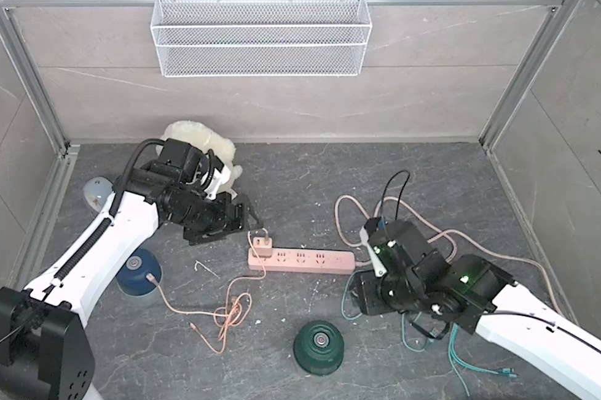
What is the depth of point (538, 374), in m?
0.84
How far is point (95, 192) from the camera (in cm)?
102.2
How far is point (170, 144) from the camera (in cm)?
67.8
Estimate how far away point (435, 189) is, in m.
1.13
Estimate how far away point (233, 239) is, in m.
1.03
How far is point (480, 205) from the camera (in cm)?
110.0
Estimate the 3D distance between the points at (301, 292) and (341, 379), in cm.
18.5
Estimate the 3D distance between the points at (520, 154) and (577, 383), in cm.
84.3
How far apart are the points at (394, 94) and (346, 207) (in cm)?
32.4
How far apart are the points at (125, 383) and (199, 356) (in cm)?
14.5
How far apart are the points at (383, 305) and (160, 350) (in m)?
0.45
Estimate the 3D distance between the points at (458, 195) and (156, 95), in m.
0.81
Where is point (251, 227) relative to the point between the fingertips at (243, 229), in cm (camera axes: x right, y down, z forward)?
1.4, -1.1, -7.5
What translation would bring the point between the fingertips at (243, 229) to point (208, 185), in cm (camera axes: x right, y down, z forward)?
-5.7, -8.2, -9.1
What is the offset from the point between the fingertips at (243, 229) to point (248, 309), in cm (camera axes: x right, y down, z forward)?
0.9, 16.4, 5.5
